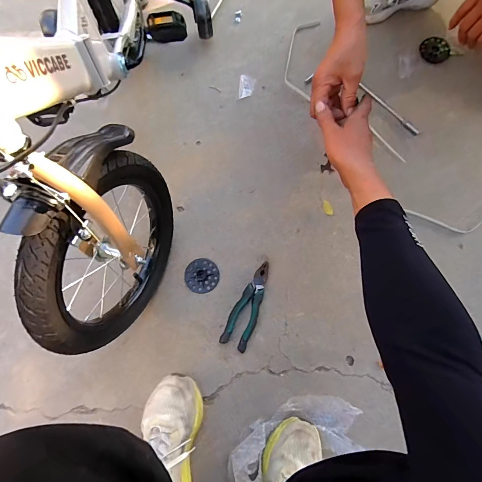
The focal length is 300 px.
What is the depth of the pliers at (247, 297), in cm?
65.3
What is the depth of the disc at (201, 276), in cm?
67.3
